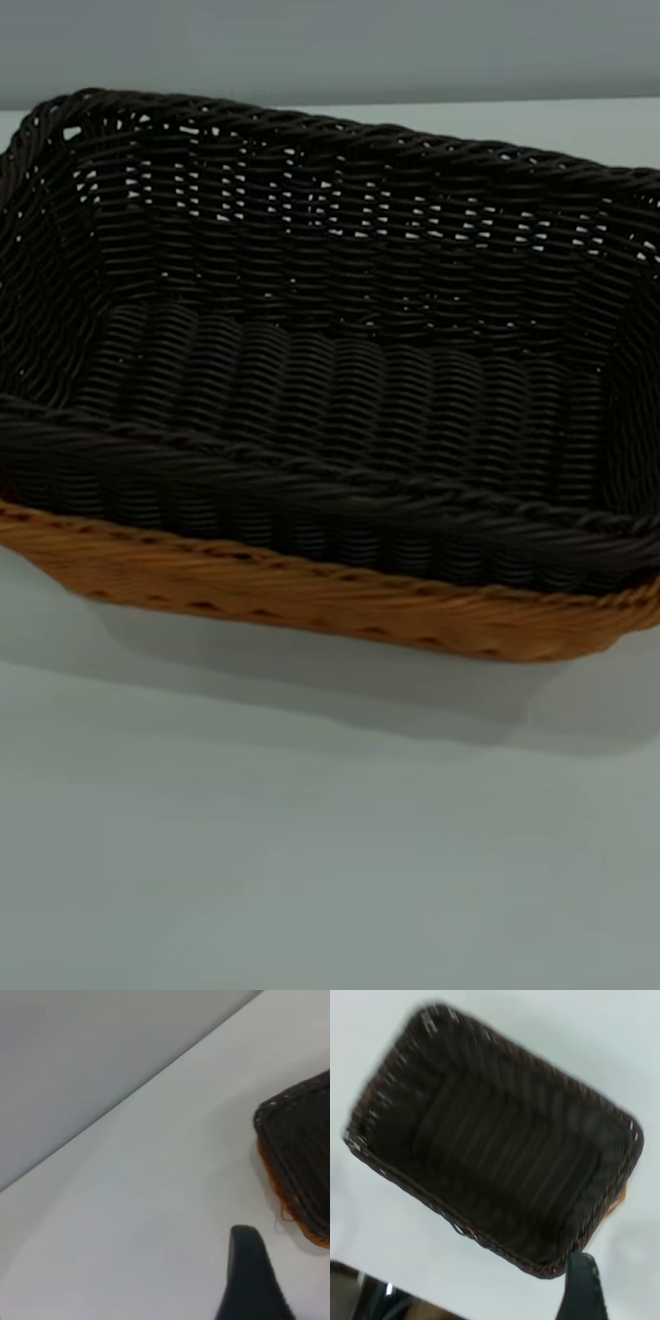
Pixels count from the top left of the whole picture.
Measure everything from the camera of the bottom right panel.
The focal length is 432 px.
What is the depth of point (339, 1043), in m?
0.671
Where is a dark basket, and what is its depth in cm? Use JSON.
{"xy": [497, 1140], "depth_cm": 59.3}
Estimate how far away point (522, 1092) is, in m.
0.560
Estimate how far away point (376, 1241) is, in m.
0.627
